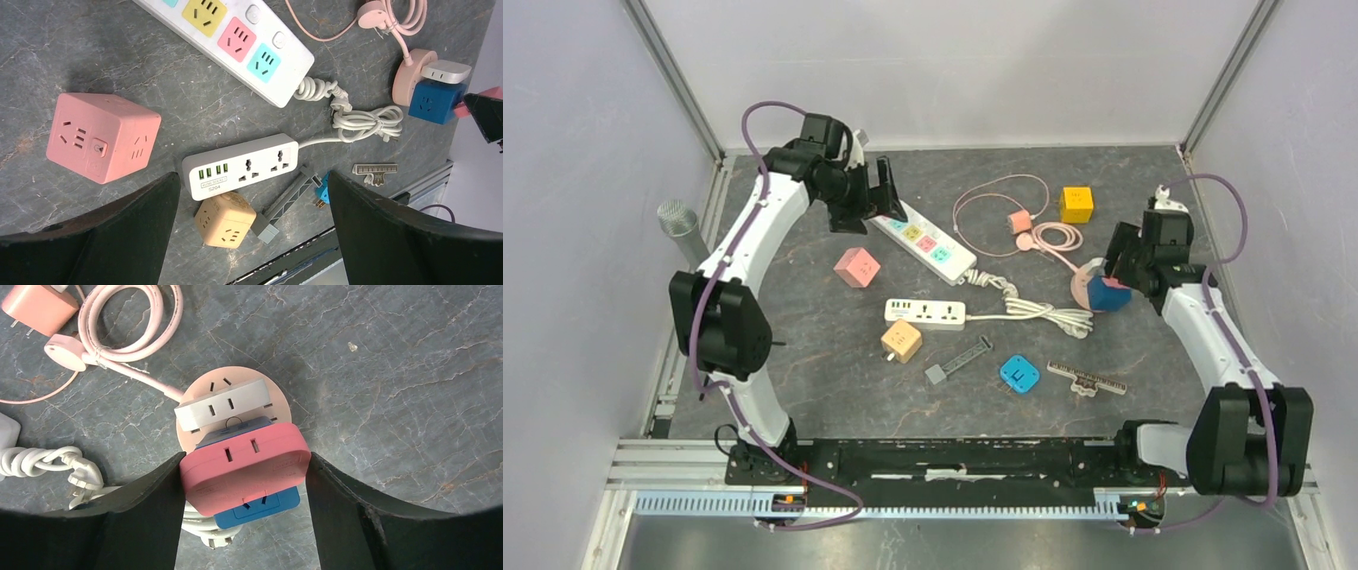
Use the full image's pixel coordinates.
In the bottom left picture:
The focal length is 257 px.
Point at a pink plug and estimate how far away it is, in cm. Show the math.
Position in the image: (246, 471)
Edges: (184, 489), (307, 446)
Size in the image = sqrt((307 - 184)**2 + (489 - 446)**2) = 130 px
True size ~ 6.3 cm
Distance = focal length * true size / size in the image = 257 * 6.3 / 130 = 12.5 cm
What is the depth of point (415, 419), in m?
0.23
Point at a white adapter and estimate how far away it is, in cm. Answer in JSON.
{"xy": [220, 407], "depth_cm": 16.4}
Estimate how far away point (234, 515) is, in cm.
17.0
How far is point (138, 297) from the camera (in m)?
0.26
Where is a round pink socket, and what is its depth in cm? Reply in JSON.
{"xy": [278, 401], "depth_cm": 19.8}
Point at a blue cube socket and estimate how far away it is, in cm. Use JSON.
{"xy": [264, 509], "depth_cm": 16.9}
